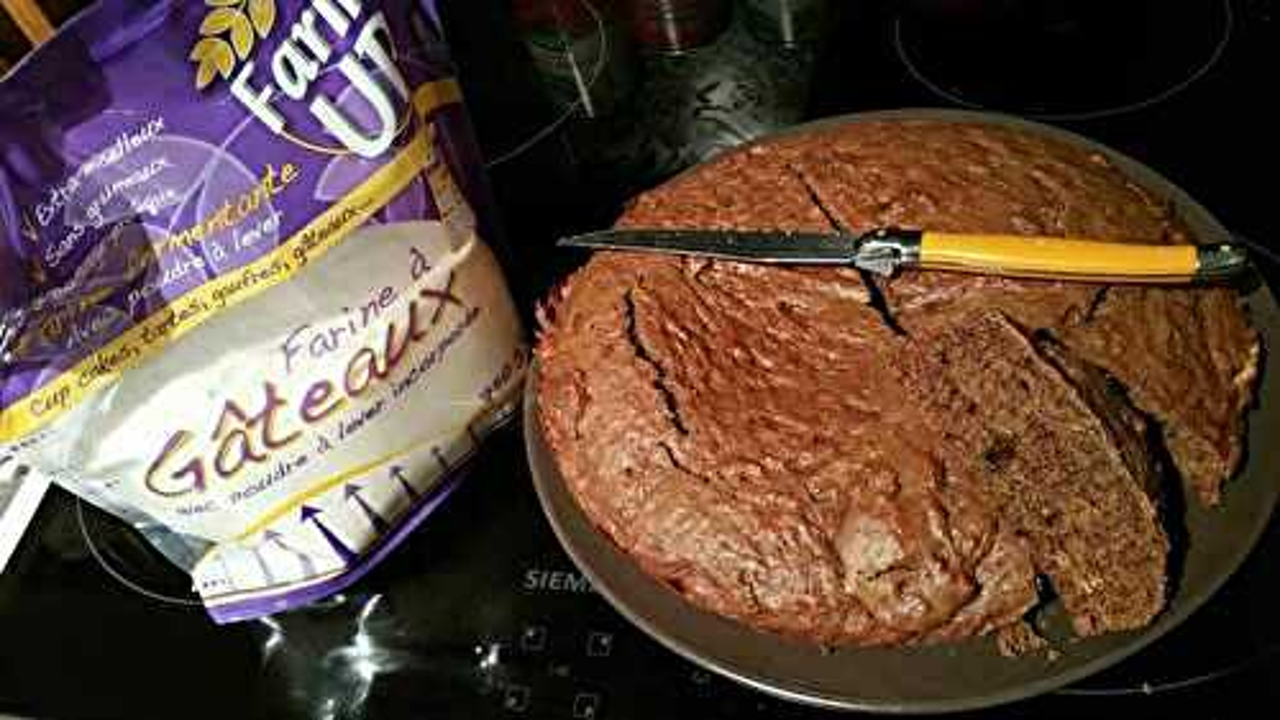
- How far into the scene is the chocolate cake, counting from the camera?
- ~57.2 cm
- the depth at the yellow knife handle?
- ~57.1 cm
- Report the depth value at the knife.
- ~58.1 cm
- how far away is pixel (x=866, y=400) from the camera in this shot
- ~57.5 cm
- Pixel (x=6, y=147) closer than 90 cm to the lens? Reply YES or NO.
- YES
- From where the camera sits, does pixel (x=994, y=3) lie nearer than pixel (x=203, y=1)? Reply YES or NO.
- NO
